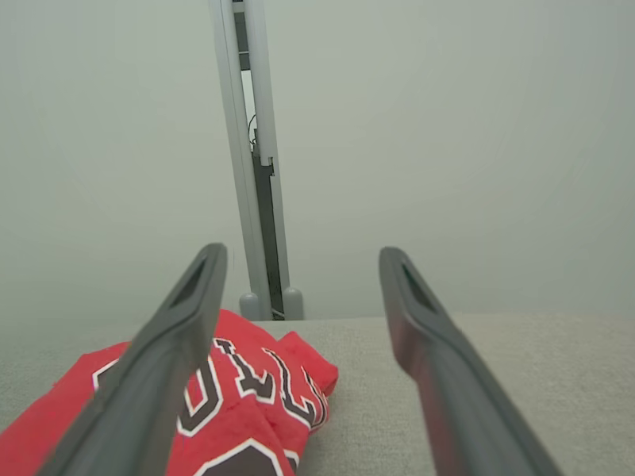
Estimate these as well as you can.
How much distance separates the camera from point (559, 40) in inches?
Answer: 24.9 inches
please estimate depth for point (586, 230)
Use inches.
Answer: 27.9 inches
If I'm looking through this camera, how far away is point (397, 60) in inches?
Answer: 25.6 inches
How far away from the viewer does point (478, 165) sit in inches?
Answer: 27.1 inches
Tell me the distance from the viewpoint to point (351, 370). Use inches.
Answer: 13.2 inches
Point (32, 7) is how far from the camera in inches?
Answer: 24.8 inches
